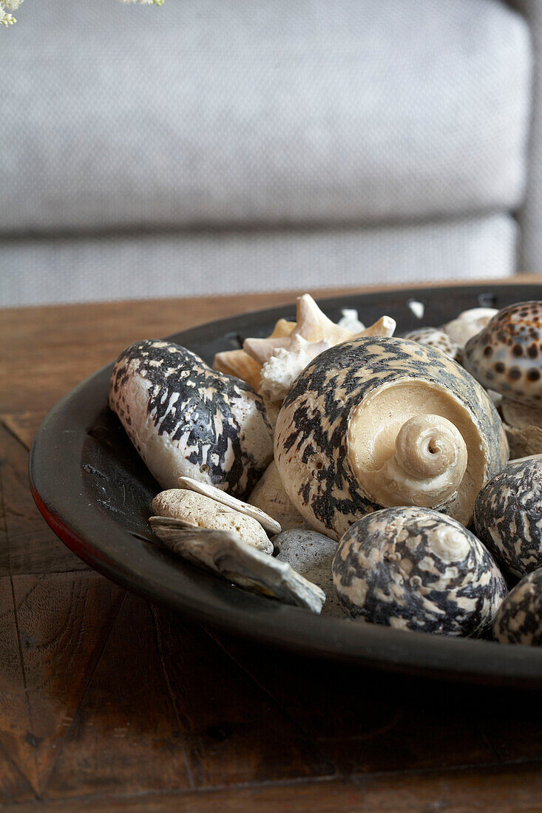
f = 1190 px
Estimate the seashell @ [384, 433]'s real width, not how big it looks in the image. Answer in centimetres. The seashell @ [384, 433]: about 8.6cm.
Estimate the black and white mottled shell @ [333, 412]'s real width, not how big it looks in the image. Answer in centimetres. The black and white mottled shell @ [333, 412]: about 8.1cm.
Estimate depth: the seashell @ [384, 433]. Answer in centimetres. I'd say 45.1cm.
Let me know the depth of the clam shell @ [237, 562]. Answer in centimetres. It's roughly 38.7cm from the lens.
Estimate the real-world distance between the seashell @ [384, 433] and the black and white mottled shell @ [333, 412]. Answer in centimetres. ~2.1cm
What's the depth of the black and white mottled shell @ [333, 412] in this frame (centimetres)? Estimated at 45.3cm.
